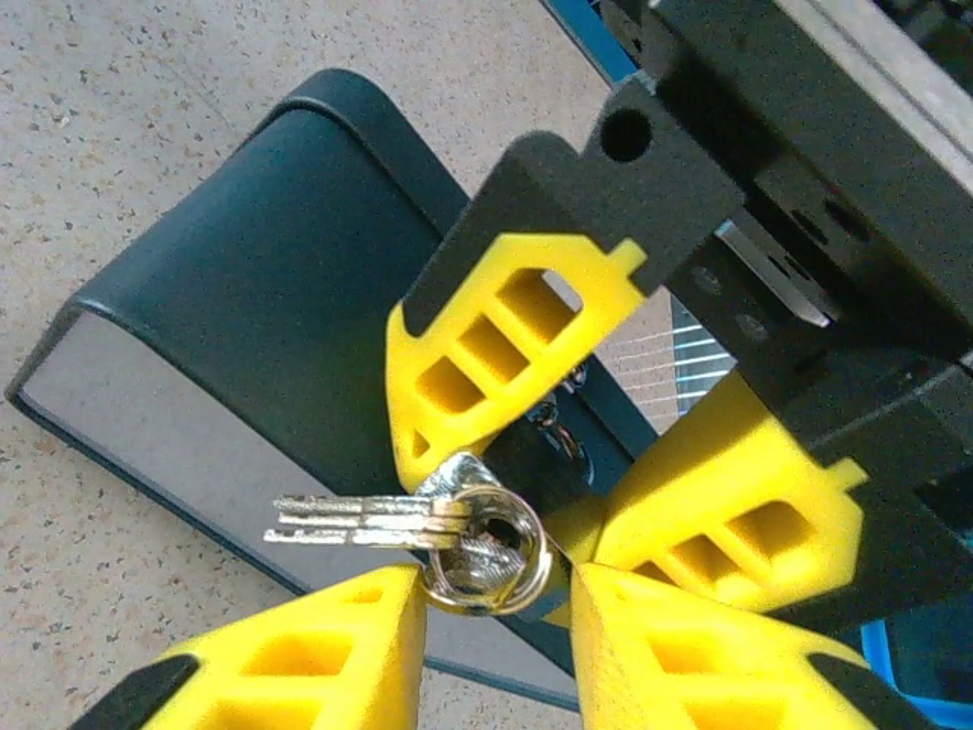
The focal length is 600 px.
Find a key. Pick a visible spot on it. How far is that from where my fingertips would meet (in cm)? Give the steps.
Where the fingertips would meet: pixel (497, 592), depth ≈ 9.3 cm
Key: pixel (406, 523), depth ≈ 9.2 cm
Forward = object depth − fingertip depth = 9.2 − 9.3 = -0.1 cm
Right of the fingertips ≈ -1.4 cm
Down from the fingertips ≈ -1.1 cm
Total distance = √(forward² + right² + down²) = √((-0.1)² + (-1.4)² + (-1.1)²) = 1.8 cm
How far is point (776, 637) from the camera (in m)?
0.066
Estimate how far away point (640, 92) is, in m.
0.068
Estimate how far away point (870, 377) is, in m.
0.074
